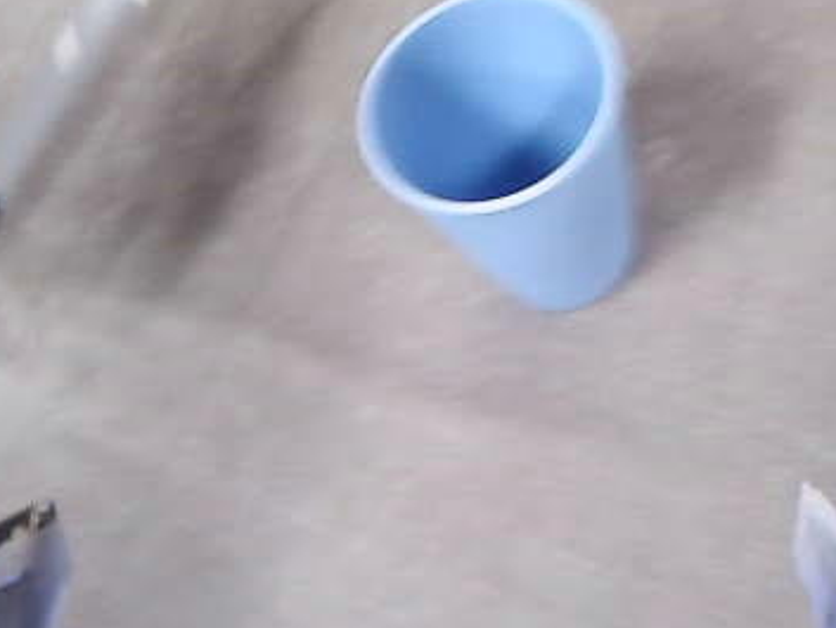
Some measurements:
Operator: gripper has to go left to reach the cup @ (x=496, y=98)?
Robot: No
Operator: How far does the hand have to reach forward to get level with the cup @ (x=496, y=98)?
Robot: Around 10.7 inches to go.
